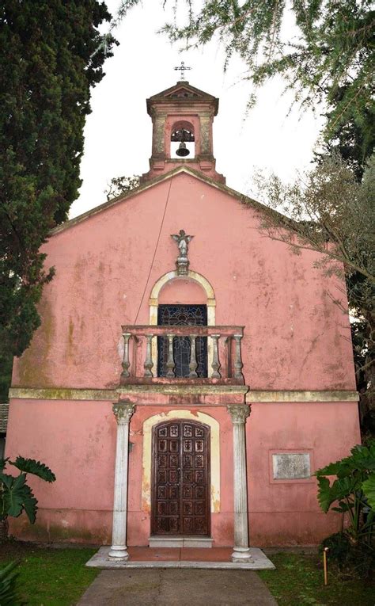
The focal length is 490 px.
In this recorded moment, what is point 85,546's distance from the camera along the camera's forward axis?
435 inches

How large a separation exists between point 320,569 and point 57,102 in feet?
37.7

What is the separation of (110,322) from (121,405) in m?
2.42

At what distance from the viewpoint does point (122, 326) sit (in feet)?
36.3

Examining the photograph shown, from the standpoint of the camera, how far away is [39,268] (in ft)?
37.8

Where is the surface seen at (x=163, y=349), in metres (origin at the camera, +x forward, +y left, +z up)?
(12.32, 0.61, -1.18)

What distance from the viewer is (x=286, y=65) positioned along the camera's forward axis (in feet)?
13.1

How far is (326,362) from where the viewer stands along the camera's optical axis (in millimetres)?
12000

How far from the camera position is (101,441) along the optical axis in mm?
11539

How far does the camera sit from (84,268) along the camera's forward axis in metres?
12.5

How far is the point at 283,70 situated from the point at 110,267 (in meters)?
8.97

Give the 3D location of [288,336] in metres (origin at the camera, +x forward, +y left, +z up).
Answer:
(12.12, -2.51, -0.83)

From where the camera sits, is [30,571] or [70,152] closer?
[30,571]

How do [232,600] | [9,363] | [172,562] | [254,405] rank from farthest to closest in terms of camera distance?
[9,363], [254,405], [172,562], [232,600]

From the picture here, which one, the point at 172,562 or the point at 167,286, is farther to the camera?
the point at 167,286

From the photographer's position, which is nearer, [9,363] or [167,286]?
[167,286]

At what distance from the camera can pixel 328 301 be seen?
486 inches

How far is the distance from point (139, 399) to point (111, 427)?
147 centimetres

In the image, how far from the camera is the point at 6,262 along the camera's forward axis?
11.0m

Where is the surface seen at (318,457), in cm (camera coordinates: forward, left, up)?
(1143, -308, -362)

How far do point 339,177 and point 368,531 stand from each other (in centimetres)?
746

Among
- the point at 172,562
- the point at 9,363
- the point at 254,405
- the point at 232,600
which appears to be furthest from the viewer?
the point at 9,363

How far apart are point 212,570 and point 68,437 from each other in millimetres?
4412
